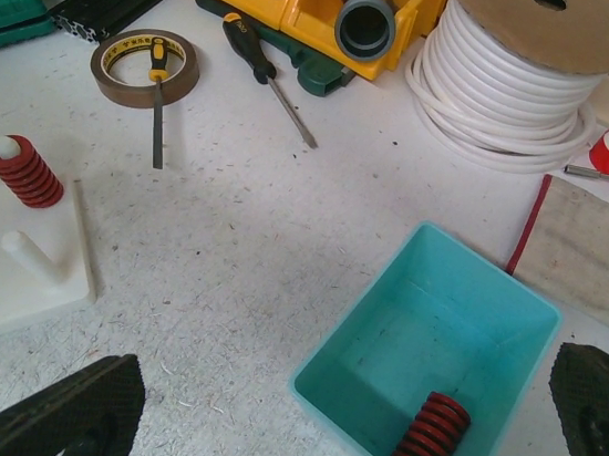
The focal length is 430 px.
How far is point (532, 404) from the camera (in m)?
0.305
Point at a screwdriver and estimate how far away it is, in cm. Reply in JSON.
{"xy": [244, 39], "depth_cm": 44.7}
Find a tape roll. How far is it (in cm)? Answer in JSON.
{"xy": [119, 47], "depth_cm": 43.2}
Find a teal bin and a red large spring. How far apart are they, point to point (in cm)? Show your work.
Teal bin: pixel (445, 324), depth ≈ 32.9 cm
Red large spring: pixel (27, 175), depth ≈ 29.7 cm
Gap in the image plane ≈ 31.9 cm
Depth gap = 32.9 − 29.7 = 3.2 cm
Distance = √(gap in the image plane² + depth gap²) = √(31.9² + 3.2²) = 32.1 cm
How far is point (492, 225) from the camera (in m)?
0.387
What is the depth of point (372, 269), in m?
0.349
